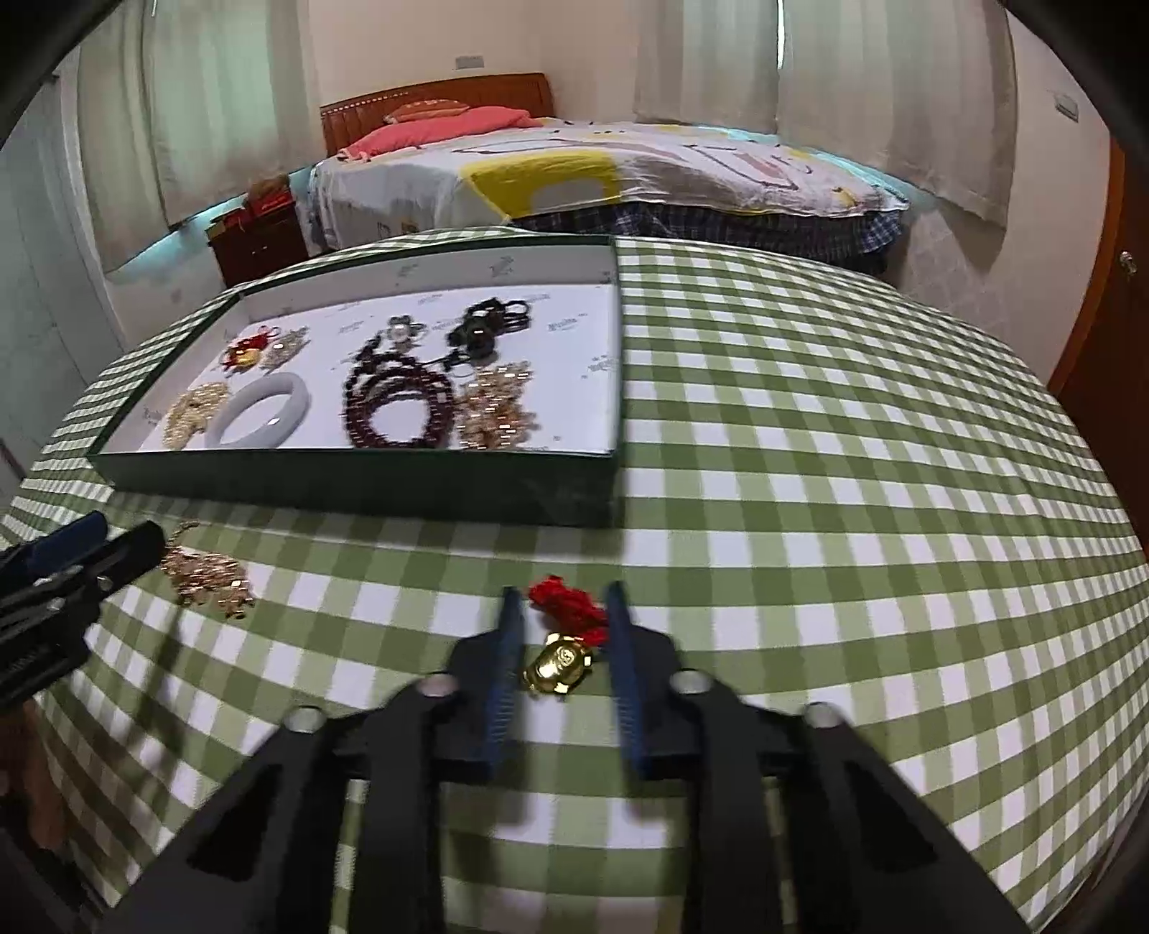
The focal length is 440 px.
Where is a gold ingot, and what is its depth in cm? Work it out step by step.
Pixel: (564, 665)
Edges: (538, 653), (582, 682)
Size in pixels = √((582 - 538)² + (682 - 653)²) = 53 px
Physical size ≈ 1.4 cm
Depth = focal length · physical size / size in pixels = 440 · 1.4 / 53 = 11.6 cm
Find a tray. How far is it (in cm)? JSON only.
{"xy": [360, 489], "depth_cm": 14.4}
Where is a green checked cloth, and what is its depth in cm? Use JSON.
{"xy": [862, 504], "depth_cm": 14.8}
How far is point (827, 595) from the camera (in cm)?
12.5
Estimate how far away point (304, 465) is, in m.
0.136
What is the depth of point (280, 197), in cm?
139.0
